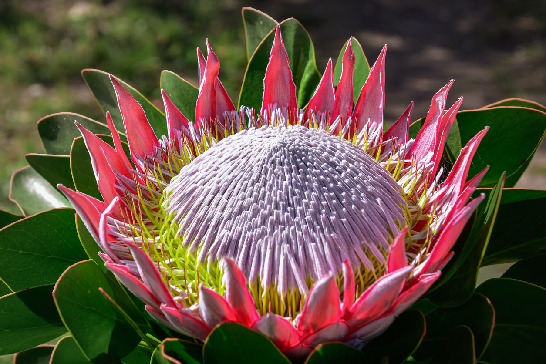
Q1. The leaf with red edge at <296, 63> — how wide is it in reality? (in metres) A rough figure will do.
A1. 0.06

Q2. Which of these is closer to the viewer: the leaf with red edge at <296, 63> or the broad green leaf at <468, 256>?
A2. broad green leaf

